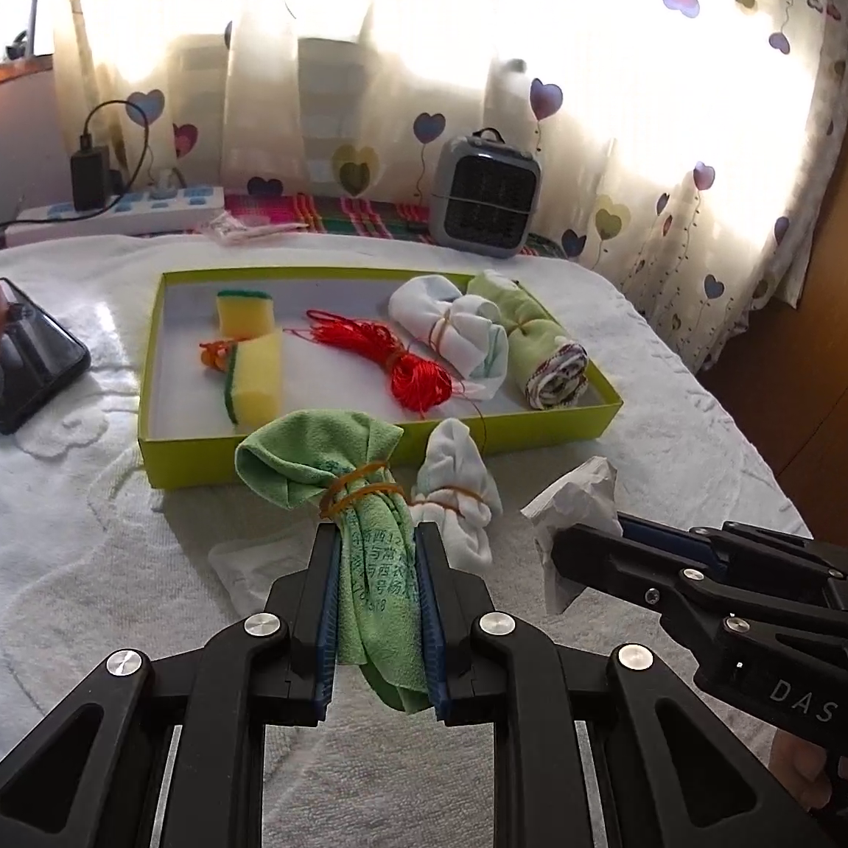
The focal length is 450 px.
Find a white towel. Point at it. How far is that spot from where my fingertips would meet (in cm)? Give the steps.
Where the fingertips would meet: at (372, 538), depth ≈ 13.1 cm
White towel: at (458, 326), depth ≈ 27.5 cm
Forward = object depth − fingertip depth = 27.5 − 13.1 = 14.4 cm
Right of the fingertips ≈ 5.3 cm
Down from the fingertips ≈ -9.3 cm
Distance = √(forward² + right² + down²) = √(14.4² + 5.3² + (-9.3)²) = 17.9 cm
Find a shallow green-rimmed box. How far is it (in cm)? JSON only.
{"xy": [184, 303], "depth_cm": 27.9}
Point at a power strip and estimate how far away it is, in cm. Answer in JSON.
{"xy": [160, 209], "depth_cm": 39.9}
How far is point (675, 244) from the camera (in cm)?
73.6
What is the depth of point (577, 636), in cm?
18.3
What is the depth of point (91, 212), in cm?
38.0
